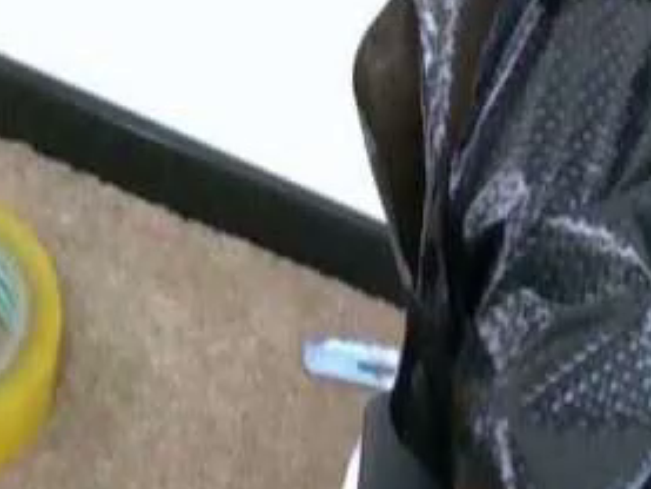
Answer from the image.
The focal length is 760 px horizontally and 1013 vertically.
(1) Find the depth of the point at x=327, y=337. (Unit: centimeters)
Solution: Depth: 55.2 cm.
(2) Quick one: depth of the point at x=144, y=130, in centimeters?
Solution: It's about 52.9 cm away.
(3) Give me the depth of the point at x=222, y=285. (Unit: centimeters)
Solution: That's 54.6 cm.
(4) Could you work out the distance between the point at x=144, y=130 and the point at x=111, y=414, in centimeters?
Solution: Roughly 14.4 cm.
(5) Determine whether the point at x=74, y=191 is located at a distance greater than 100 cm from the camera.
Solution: no
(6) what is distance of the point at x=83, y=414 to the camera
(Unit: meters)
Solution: The camera is 0.469 m from the point at x=83, y=414.
